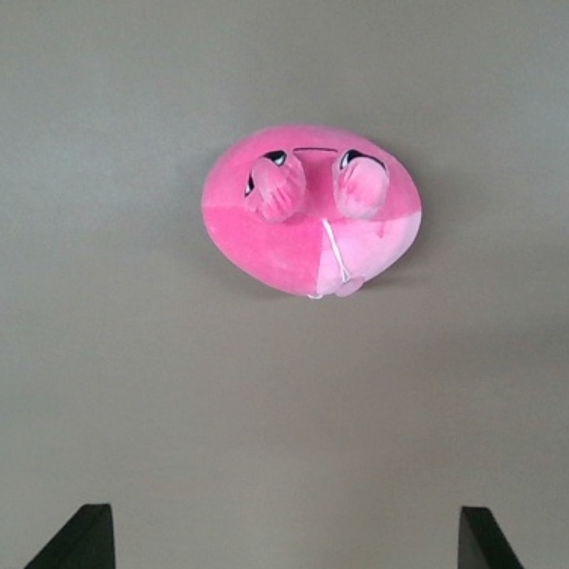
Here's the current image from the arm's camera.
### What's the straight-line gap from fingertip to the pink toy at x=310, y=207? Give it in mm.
317

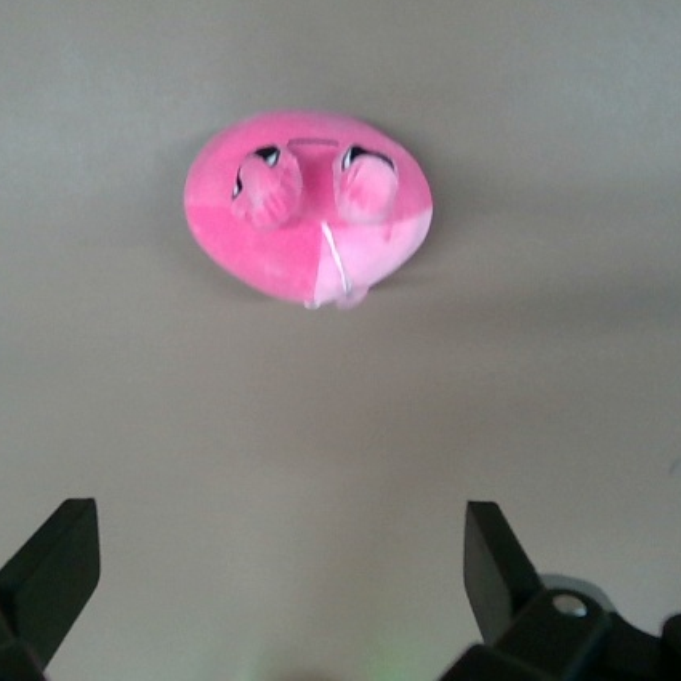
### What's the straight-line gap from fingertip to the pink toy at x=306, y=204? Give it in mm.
277

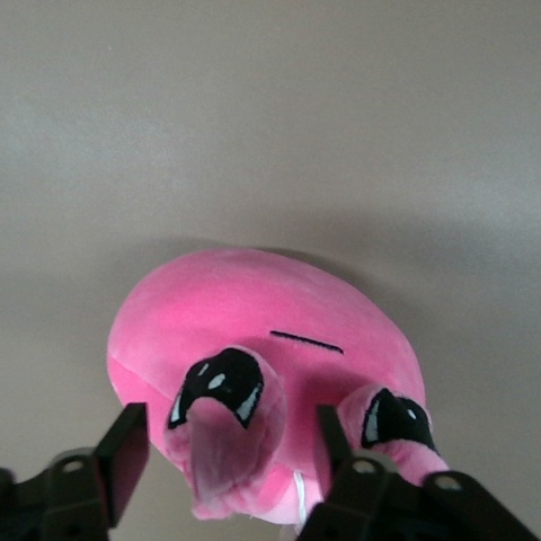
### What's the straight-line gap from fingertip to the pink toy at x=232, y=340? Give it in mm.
43

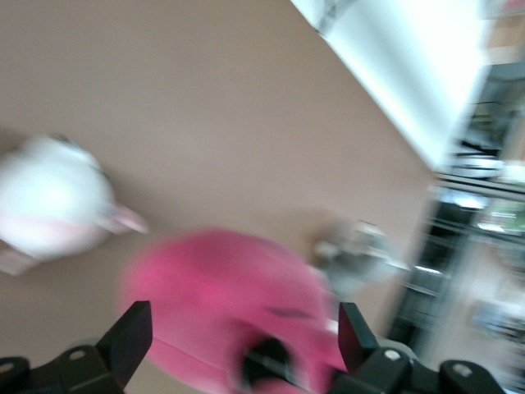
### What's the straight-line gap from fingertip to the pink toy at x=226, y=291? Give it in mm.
65

